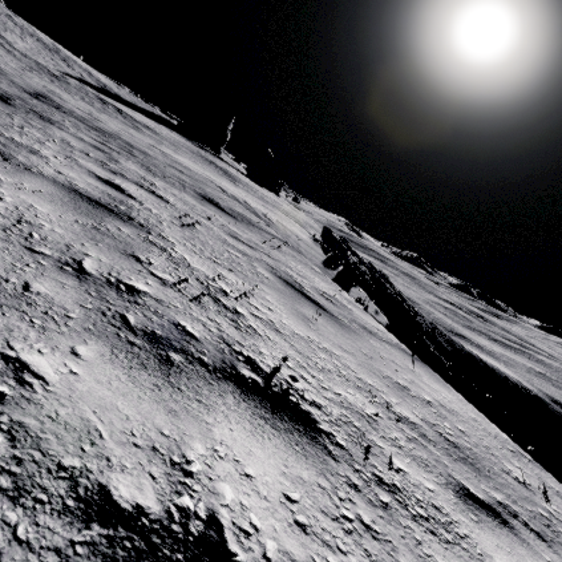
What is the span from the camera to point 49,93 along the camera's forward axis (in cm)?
1475

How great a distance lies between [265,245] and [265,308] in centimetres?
379

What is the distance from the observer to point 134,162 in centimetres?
761

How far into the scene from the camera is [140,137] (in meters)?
18.4

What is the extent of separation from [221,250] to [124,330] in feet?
9.60

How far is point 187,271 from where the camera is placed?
2.87 metres

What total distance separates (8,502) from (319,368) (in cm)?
214

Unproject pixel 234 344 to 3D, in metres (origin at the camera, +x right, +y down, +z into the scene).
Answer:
(-0.24, 0.32, 2.14)

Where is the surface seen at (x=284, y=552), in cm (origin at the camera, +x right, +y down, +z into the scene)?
(0, 65, 105)

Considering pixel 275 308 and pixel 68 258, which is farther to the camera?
pixel 275 308

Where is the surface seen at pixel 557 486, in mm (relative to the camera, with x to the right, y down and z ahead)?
(2229, 1678, 3802)

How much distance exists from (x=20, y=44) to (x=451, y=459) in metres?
41.3

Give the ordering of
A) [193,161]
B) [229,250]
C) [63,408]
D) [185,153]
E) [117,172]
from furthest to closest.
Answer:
[185,153], [193,161], [117,172], [229,250], [63,408]

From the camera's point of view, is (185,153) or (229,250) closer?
(229,250)

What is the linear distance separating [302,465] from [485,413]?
53.1 meters

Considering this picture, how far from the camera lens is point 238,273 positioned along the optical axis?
13.2 feet

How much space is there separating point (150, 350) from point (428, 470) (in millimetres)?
1613

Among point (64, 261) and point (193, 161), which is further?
point (193, 161)

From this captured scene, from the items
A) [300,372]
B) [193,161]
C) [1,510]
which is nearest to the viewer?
[1,510]

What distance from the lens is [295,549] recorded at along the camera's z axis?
108 centimetres

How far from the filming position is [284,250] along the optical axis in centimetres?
773

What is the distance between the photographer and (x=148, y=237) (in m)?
3.06

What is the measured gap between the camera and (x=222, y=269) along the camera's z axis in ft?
12.2
